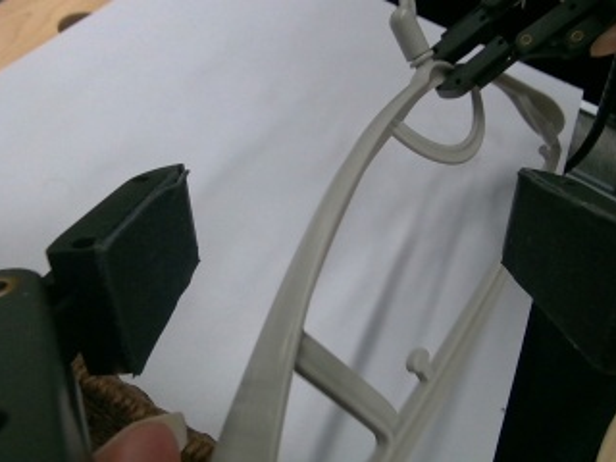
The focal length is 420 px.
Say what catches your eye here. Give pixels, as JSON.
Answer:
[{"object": "shoulder bar", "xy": [305, 289]}]

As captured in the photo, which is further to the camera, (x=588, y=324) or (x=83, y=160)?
(x=83, y=160)

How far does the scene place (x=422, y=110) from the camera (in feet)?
1.424

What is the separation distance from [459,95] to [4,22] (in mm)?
472

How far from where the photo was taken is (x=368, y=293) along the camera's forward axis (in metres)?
0.321

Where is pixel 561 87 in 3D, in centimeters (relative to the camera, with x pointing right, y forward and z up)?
(29.2, 46.5, 16.5)

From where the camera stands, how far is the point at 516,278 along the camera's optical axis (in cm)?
9.9

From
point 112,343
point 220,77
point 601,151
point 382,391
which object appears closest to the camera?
point 112,343

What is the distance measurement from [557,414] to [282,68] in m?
0.421

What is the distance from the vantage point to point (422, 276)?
33.5cm

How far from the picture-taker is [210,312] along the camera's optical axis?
0.970 ft

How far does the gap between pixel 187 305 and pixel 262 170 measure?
133 millimetres

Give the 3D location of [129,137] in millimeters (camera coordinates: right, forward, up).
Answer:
(-152, 363, 80)

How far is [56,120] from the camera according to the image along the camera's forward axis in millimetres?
362

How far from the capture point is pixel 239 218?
337 mm

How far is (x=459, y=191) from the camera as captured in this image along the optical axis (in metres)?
0.386

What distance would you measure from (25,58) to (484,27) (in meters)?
0.401

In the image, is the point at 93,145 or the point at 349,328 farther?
the point at 93,145
